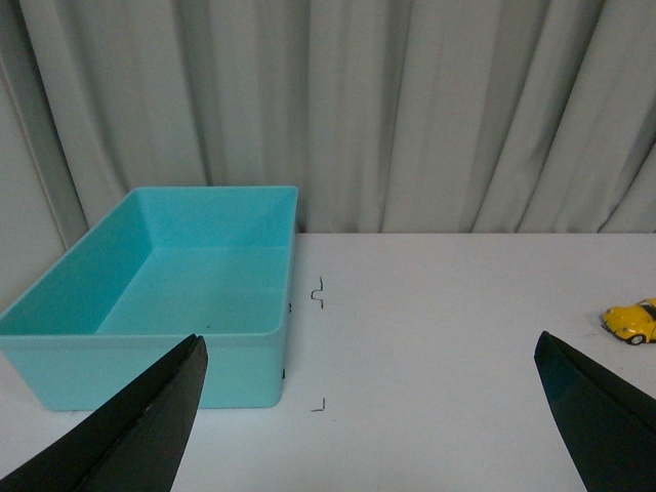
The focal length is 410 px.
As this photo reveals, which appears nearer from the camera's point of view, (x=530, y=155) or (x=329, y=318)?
(x=329, y=318)

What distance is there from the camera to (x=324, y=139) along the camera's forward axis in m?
0.554

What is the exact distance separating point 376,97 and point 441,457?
414 millimetres

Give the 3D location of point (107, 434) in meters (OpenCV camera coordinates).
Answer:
(-0.037, 0.030, 0.067)

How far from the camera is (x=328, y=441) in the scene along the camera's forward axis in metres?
0.366

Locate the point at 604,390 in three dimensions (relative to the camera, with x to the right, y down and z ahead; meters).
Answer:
(0.054, 0.027, 0.079)

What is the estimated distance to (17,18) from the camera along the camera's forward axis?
478 mm

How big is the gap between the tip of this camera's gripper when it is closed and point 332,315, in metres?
0.419

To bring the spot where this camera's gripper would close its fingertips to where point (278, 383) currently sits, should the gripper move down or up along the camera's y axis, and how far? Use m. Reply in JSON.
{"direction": "down", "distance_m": 0.101}

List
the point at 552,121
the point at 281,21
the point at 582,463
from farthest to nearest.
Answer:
the point at 552,121
the point at 281,21
the point at 582,463

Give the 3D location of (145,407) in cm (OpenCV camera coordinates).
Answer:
(-3.3, 2.8, 7.4)

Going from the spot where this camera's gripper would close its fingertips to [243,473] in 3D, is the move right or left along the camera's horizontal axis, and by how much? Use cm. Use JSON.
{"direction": "left", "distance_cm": 7.9}

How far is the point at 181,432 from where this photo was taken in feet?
0.289

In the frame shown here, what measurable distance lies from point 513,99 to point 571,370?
1.869 feet

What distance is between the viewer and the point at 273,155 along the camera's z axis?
0.570 m

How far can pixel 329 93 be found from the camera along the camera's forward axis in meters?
0.518

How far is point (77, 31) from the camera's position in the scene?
47.3 centimetres

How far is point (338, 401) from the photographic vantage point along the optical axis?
40.2cm

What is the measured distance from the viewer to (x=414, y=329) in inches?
19.50

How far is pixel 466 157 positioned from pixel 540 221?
17.4cm

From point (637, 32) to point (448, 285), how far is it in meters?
0.389

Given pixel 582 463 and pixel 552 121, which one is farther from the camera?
pixel 552 121

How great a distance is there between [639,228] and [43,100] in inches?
35.28

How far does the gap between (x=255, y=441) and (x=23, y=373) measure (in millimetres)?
207

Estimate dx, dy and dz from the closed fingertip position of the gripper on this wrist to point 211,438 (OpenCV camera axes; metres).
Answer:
(-0.113, 0.146, 0.264)

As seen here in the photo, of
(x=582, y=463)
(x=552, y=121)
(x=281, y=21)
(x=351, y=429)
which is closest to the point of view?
(x=582, y=463)

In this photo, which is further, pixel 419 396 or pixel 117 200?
pixel 117 200
